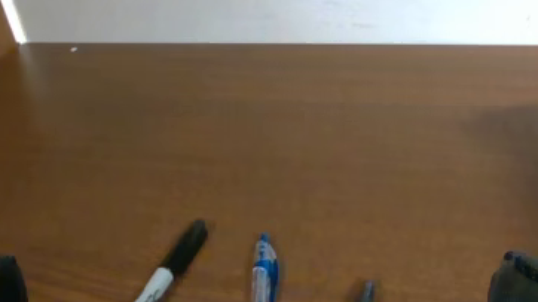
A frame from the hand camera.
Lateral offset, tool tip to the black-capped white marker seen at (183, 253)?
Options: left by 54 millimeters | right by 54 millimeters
left by 54 millimeters
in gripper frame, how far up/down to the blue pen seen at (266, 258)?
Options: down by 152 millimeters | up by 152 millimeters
down by 152 millimeters
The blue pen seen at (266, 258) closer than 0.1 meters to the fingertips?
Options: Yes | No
No
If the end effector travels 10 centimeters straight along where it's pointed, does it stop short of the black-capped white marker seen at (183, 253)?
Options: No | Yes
Yes
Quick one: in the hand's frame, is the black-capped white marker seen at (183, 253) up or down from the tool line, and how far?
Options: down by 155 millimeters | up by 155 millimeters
down by 155 millimeters
